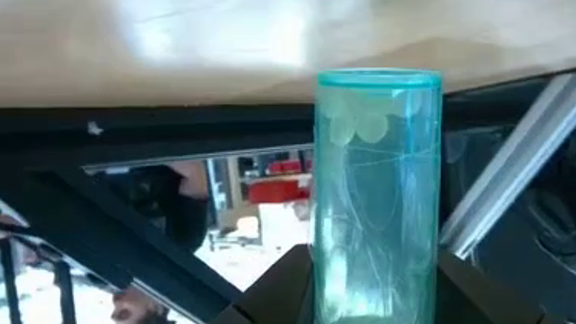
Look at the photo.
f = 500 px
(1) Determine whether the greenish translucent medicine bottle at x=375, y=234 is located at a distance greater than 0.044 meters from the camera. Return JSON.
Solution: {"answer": true}
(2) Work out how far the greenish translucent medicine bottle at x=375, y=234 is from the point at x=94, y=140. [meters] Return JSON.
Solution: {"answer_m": 0.12}
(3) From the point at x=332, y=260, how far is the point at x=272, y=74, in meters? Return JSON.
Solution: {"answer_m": 0.08}
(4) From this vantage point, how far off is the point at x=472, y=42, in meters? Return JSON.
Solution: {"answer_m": 0.13}
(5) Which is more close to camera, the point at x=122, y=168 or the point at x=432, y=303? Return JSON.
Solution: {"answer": "point at x=432, y=303"}
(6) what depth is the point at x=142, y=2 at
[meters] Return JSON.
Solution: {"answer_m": 0.07}
